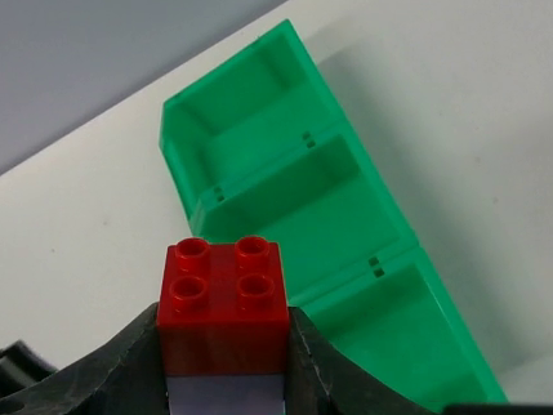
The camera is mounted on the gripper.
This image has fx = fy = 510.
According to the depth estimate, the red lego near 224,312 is 0.126 m from the camera.
